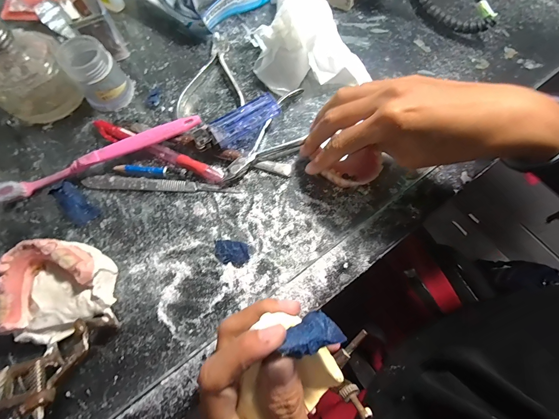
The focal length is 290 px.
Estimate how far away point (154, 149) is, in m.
0.259
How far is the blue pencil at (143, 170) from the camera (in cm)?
25.8
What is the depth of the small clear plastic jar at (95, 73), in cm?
26.5
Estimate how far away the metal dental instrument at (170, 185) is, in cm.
25.7
